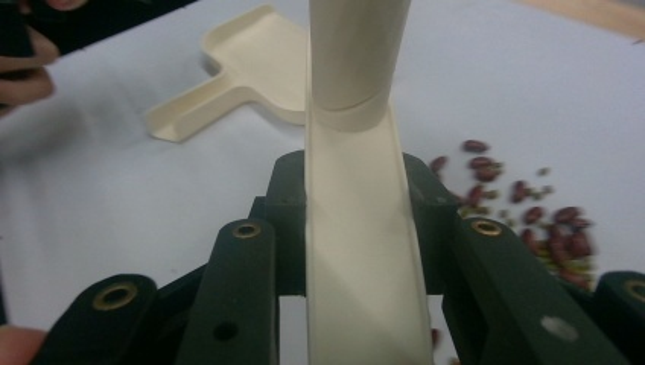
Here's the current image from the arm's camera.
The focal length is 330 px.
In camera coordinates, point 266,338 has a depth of 4.8 cm.
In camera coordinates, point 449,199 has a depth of 8.0 cm.
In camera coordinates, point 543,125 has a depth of 24.3 cm.
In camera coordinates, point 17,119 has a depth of 30.3 cm.
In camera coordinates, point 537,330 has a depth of 4.8 cm.
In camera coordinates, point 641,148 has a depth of 22.3 cm.
